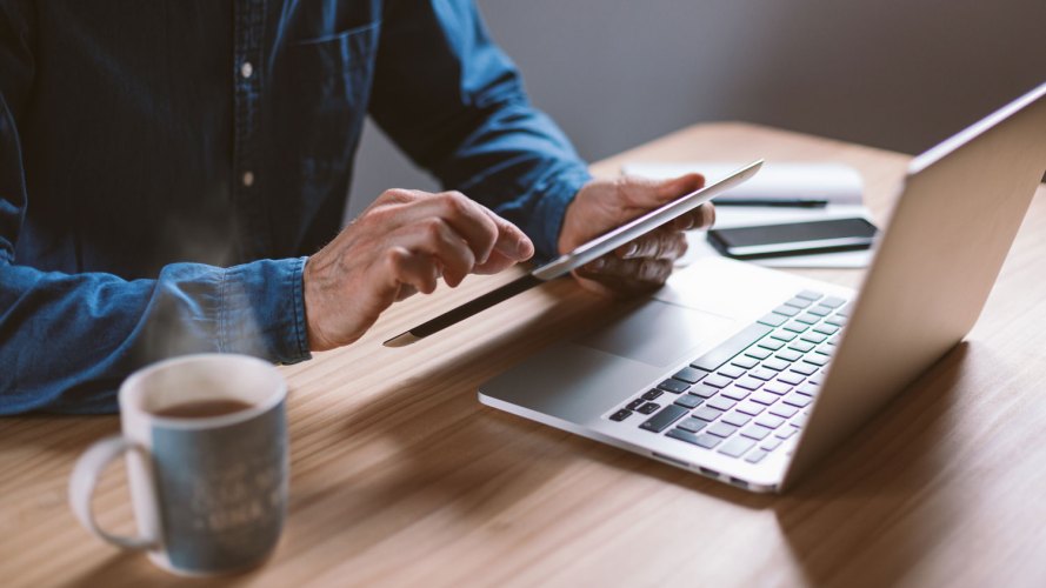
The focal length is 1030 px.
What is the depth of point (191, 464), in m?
0.56
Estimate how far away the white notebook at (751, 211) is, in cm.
131.6
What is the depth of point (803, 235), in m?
1.15
